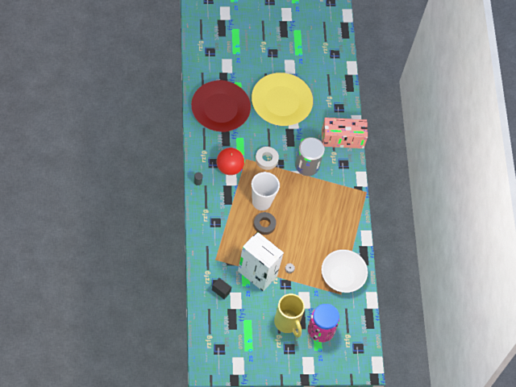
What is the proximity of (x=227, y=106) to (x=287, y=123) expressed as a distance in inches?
7.38

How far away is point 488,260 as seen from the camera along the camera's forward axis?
3.78 metres

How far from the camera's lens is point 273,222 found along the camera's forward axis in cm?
396.4

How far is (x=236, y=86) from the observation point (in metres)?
4.16

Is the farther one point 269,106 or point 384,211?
point 384,211

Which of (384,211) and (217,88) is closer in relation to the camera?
(217,88)

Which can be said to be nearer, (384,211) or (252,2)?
(252,2)

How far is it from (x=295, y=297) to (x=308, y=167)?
434 mm

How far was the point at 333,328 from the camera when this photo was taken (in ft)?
12.33

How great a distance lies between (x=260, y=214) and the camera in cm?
397.2

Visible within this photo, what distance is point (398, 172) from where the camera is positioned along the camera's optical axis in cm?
479.2

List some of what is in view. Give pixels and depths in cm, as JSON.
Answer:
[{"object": "plate", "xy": [282, 99], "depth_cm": 417.3}]

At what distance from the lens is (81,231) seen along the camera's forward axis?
15.004 feet

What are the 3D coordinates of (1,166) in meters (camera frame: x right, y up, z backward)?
(-0.868, 0.091, -4.655)

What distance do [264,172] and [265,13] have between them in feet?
2.08

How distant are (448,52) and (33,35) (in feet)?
5.07

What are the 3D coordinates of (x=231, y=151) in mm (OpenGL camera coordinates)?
(-76, 120, -3994)

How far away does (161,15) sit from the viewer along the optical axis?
196.60 inches
